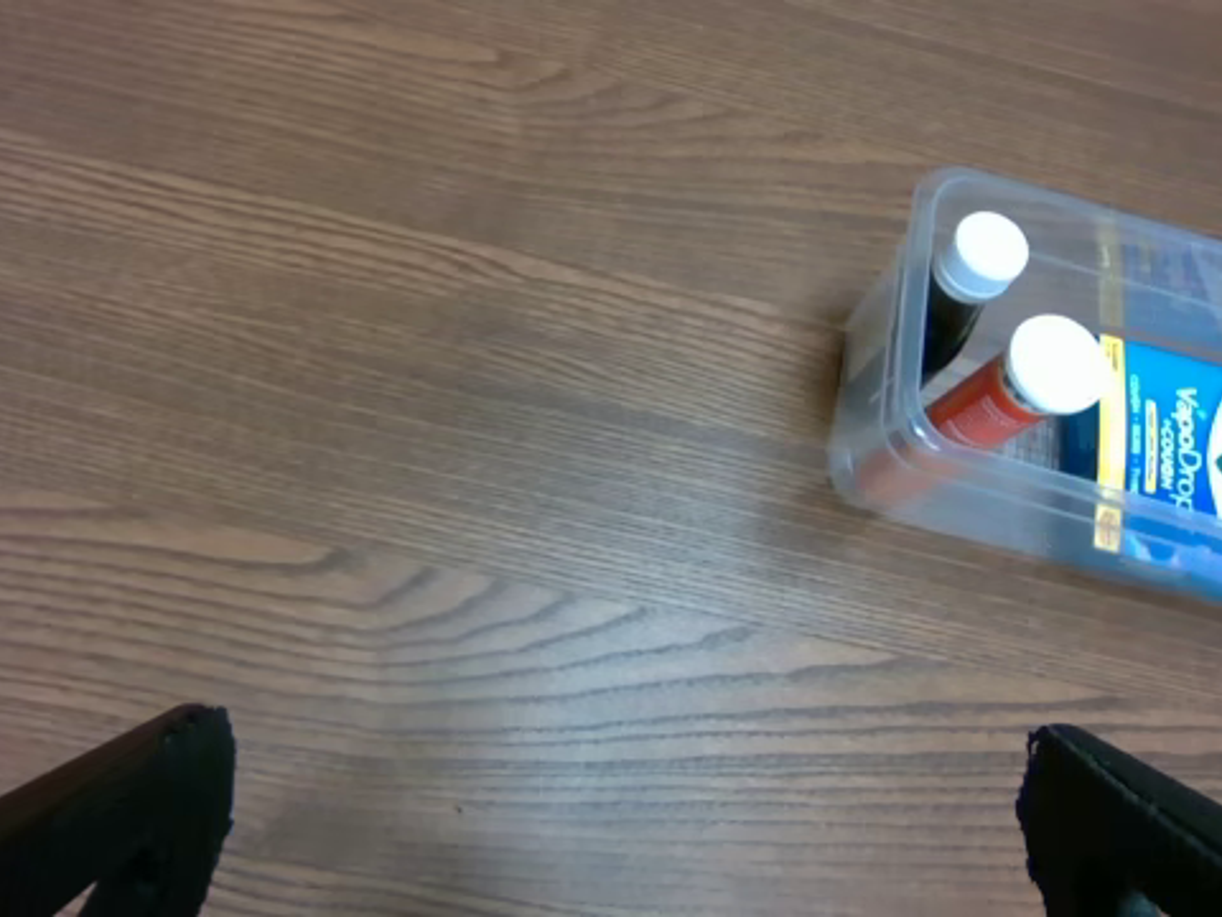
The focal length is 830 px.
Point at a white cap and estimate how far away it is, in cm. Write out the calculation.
Location: (981, 263)
Opposite edges: (957, 299), (1008, 220)
Size in the image = √((1008 − 957)² + (299 − 220)²) = 94 px
True size ≈ 3.4 cm
Depth = focal length × true size ÷ size in the image = 830 × 3.4 ÷ 94 = 30.0 cm
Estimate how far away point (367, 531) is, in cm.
35.2
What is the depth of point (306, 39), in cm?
42.8
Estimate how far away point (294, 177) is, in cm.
40.1
